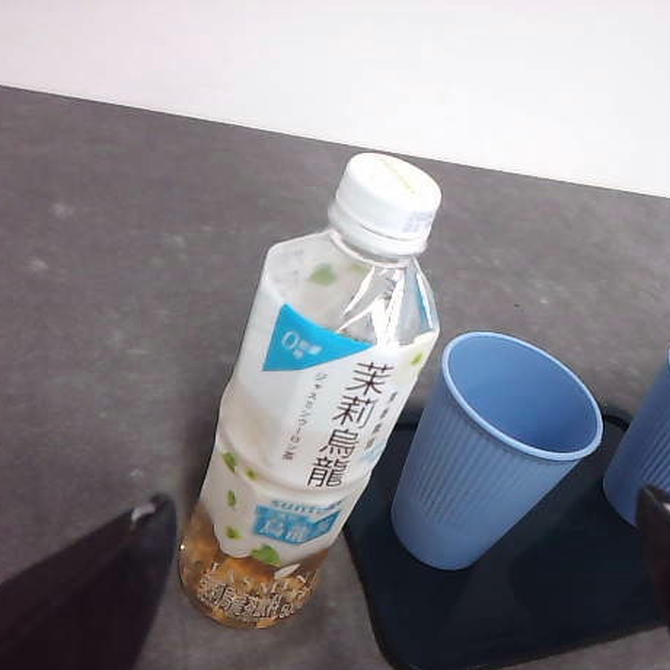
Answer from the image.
Before I pick it up, is the jasmine tea bottle wider than 0.1 m? Write 1 for yes and 0 for no.

0

How far off is the jasmine tea bottle from whoever took this picture? A rough figure will do.

0.22 m.

